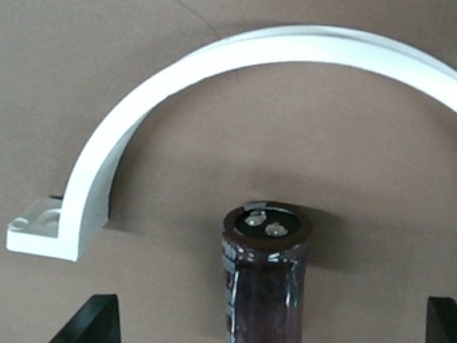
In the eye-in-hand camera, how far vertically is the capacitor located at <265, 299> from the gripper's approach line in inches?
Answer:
up by 0.3in
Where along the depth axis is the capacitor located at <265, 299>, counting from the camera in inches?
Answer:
6.4in
